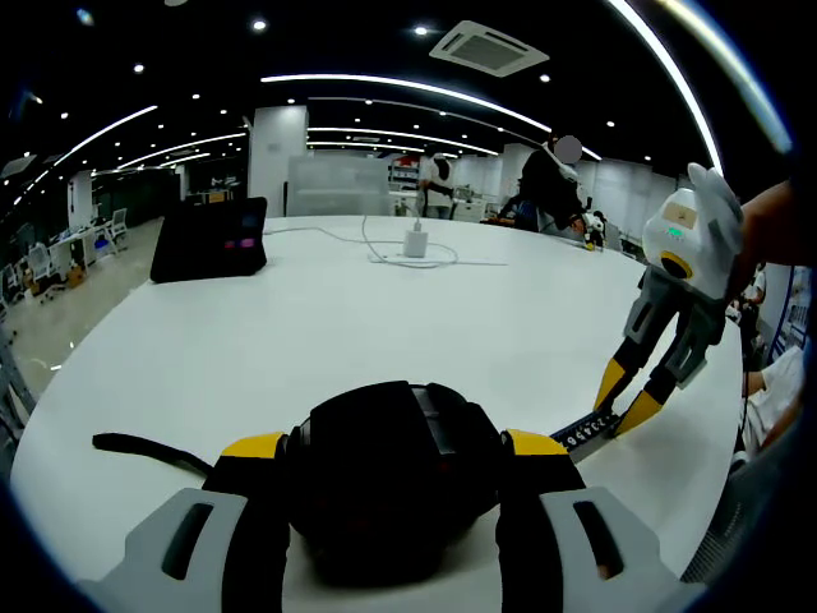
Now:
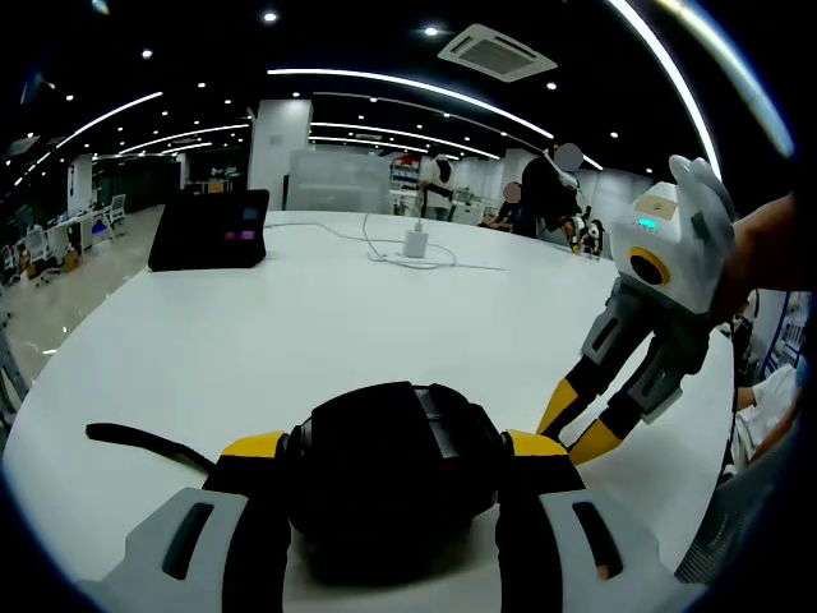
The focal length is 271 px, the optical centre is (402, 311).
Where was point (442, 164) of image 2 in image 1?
[440, 162]
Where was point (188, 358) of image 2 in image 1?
[190, 366]
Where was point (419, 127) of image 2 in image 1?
[416, 127]
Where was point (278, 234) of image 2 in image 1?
[278, 240]
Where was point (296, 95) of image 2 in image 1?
[291, 101]
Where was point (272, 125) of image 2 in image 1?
[269, 133]
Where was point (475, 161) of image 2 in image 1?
[474, 158]
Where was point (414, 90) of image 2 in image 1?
[408, 90]
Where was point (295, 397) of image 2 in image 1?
[296, 401]
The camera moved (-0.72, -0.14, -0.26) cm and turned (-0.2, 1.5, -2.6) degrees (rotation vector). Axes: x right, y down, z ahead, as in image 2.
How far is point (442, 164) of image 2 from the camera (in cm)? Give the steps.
Match in image 1: (440, 162)
Lens distortion: too large to triangulate
Depth by eye ≈ 269.5 cm
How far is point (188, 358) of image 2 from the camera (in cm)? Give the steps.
Match in image 1: (190, 366)
Lens distortion: too large to triangulate
Depth by eye ≈ 19.3 cm
